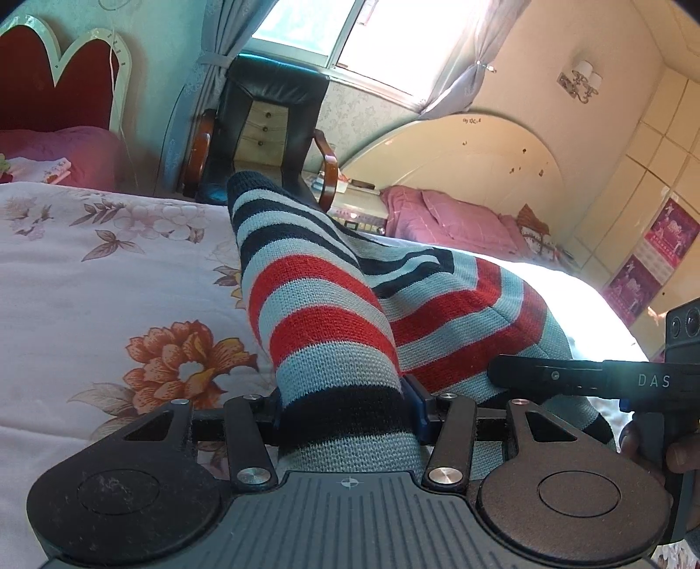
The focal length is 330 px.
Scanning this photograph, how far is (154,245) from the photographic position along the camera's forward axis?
0.277m

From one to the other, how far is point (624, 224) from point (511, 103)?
5.276 feet

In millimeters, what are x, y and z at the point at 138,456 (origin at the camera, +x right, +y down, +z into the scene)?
(-50, 37, 60)

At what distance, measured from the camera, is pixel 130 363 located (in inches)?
7.60

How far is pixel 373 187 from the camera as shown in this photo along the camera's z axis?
66.97 inches

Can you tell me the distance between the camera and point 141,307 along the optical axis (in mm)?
227

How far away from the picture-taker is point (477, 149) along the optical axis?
1.659 m

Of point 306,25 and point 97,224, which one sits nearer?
point 97,224

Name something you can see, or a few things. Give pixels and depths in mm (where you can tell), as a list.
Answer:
- floral bedspread (110, 272): 234 mm
- small knitted garment (324, 307)
- black leather armchair (267, 123): 1229 mm

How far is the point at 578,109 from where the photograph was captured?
5.054 feet

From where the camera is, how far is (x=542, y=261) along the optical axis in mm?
2020

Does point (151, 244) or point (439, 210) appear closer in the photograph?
point (151, 244)

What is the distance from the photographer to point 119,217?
0.277 m

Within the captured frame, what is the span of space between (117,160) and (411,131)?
1.441 metres

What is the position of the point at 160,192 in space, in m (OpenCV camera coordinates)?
(-0.906, -0.530, 1.315)

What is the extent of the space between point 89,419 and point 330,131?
1627mm

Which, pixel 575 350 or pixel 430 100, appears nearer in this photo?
pixel 575 350

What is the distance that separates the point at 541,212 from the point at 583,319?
1.963m
